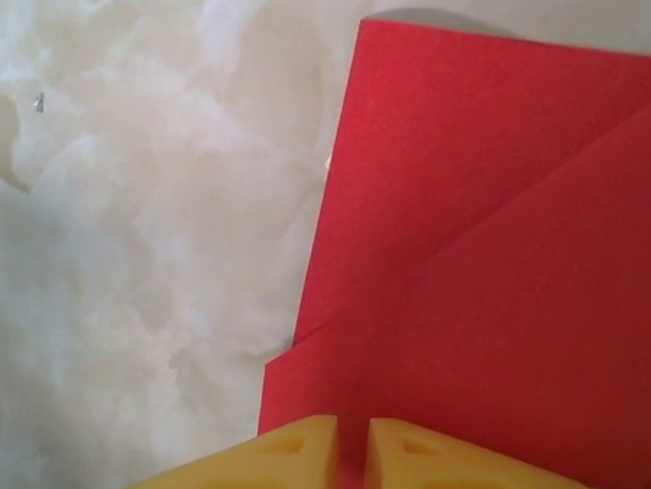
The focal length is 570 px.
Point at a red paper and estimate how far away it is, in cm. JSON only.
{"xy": [459, 119], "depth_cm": 7.9}
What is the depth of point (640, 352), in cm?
7.1
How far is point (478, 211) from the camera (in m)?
0.080
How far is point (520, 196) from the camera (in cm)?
7.7
